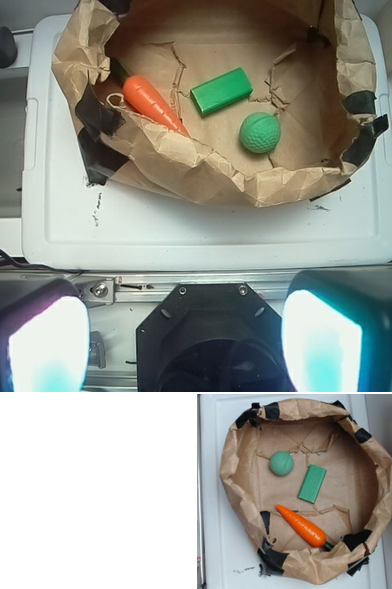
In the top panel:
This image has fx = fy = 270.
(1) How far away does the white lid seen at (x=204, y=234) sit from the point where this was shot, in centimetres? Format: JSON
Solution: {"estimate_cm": 28.3}
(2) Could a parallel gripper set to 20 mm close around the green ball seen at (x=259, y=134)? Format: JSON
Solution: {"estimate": false}
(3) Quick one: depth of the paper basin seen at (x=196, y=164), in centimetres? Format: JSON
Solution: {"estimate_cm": 17.6}
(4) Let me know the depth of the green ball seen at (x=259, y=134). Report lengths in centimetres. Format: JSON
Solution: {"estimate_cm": 25.5}
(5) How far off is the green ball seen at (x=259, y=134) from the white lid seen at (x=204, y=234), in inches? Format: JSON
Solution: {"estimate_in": 4.5}
